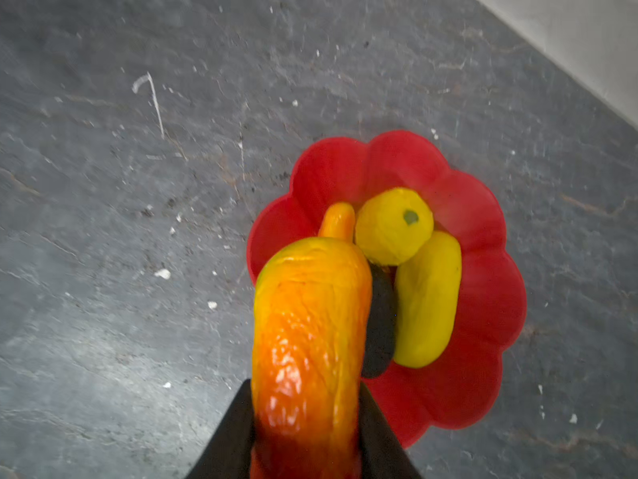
- How big is the depth gap between the point at column 595, row 178 and the point at column 312, row 271? Reply in plain English.
- The point at column 595, row 178 sits deeper in the scene than the point at column 312, row 271, by 288 millimeters.
- How big is the depth gap between the point at column 524, row 196 and the point at column 490, row 381? Reply in plain English.
- The point at column 524, row 196 sits deeper in the scene than the point at column 490, row 381, by 107 millimeters.
- Which is further into the scene, the point at column 162, row 111 or the point at column 596, row 226? Reply in plain English.
- When the point at column 162, row 111 and the point at column 596, row 226 are compared by camera distance, the farther is the point at column 596, row 226.
- In this picture, how far from the camera is the point at column 26, row 113? Reply in plain English.
- The scene depth at the point at column 26, row 113 is 240 millimeters.
